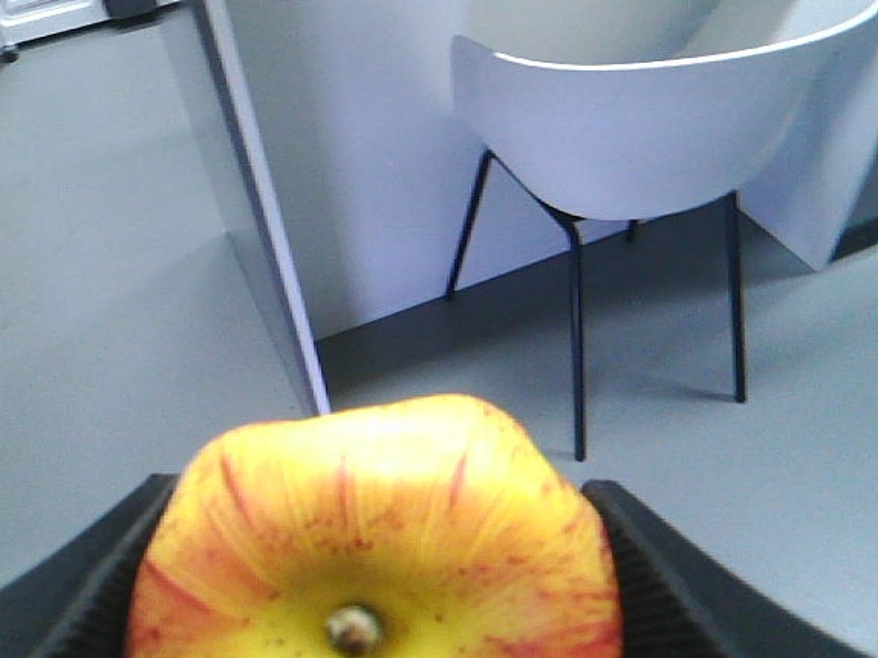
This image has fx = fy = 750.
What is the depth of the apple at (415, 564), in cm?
9.4
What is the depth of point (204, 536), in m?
0.095
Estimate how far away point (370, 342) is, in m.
1.653
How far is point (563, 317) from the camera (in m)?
1.650
